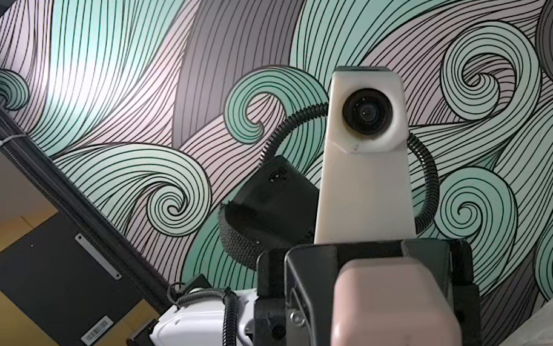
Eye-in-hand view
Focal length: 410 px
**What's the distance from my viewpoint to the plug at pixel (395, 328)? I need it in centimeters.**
7.7

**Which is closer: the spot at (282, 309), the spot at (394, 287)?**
spot at (394, 287)

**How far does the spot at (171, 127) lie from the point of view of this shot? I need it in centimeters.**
77.4

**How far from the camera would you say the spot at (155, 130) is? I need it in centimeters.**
78.2

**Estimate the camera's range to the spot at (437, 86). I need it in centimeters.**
63.9

